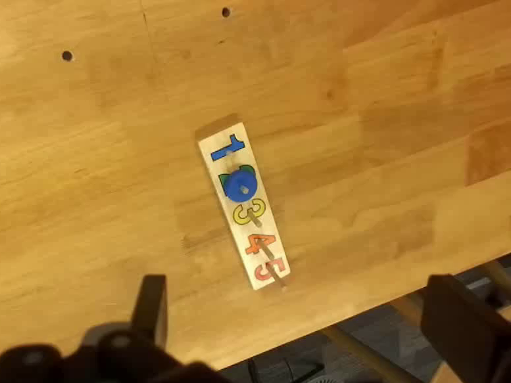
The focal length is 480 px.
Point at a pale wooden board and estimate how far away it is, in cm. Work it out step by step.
Position in the image: (227, 165)
Opposite edges: (224, 214), (268, 198)
Apparent span = sqrt((268 - 224)**2 + (214 - 198)**2) = 47 px
Actual span ~ 5.5 cm
Distance = focal length * actual span / apparent span = 480 * 5.5 / 47 = 56.2 cm
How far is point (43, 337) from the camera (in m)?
0.570
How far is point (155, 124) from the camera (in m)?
0.499
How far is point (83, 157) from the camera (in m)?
0.494
